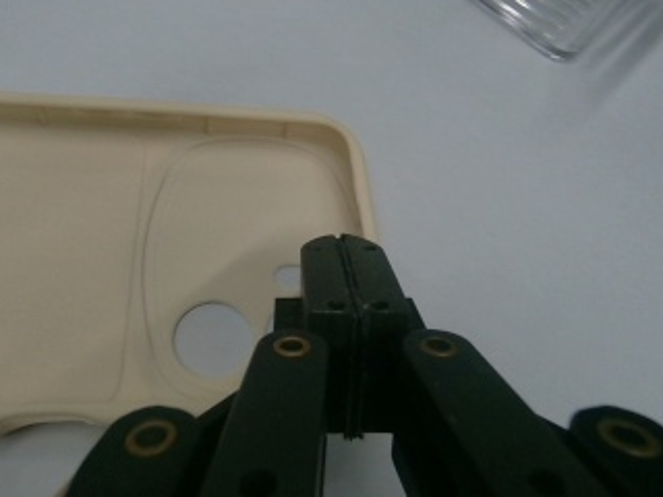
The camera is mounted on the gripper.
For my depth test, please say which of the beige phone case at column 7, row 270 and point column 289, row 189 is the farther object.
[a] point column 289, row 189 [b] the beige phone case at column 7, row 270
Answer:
[a] point column 289, row 189
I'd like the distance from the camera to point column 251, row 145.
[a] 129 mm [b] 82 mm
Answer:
[a] 129 mm
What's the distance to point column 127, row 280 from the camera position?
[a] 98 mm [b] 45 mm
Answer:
[a] 98 mm
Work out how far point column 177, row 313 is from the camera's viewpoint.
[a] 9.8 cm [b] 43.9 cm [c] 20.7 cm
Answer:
[a] 9.8 cm
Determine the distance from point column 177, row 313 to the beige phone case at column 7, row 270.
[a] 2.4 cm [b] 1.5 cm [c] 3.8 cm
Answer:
[c] 3.8 cm
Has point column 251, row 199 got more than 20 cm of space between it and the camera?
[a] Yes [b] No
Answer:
[b] No
